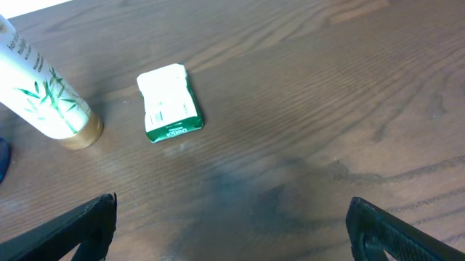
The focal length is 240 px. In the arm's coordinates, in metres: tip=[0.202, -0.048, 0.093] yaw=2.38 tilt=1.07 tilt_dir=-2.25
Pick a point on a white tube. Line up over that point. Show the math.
White tube: pixel (40, 95)
Going straight down, the gripper lands at: (250, 256)
Gap right in the picture: about -0.165 m
Gap up in the picture: about 0.109 m
Picture right, in the arm's axes = (cos(yaw), sin(yaw)) = (cos(2.38), sin(2.38)) = (-0.724, 0.690)
Picture up, in the arm's axes = (-sin(yaw), cos(yaw)) = (-0.690, -0.724)
Move = gap right * picture right + gap up * picture up = -0.165 * (-0.724, 0.690) + 0.109 * (-0.690, -0.724) = (0.044, -0.193) m
New position = tip + move = (0.202, -0.048) + (0.044, -0.193) = (0.246, -0.241) m
Distance to move = sqrt(0.044^2 + (-0.193)^2) = 0.198 m
Lined up before moving (within 0.02 m)? 0.198 >= 0.02, so no
